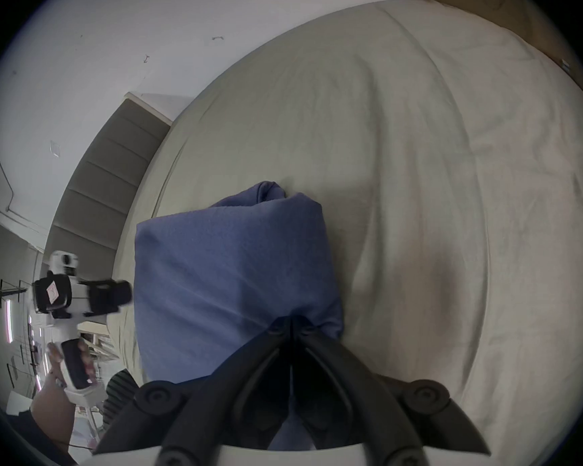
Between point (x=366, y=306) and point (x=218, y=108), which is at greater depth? Looks like point (x=218, y=108).
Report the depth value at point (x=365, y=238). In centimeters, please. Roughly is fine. 10 cm, roughly.
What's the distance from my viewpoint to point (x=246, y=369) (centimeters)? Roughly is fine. Point (x=246, y=369) sits about 6 cm away.
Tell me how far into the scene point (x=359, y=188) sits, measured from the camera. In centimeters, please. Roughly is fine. Roughly 12 cm from the viewpoint.
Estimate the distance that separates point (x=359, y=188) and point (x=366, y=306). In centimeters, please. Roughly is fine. roughly 7 cm
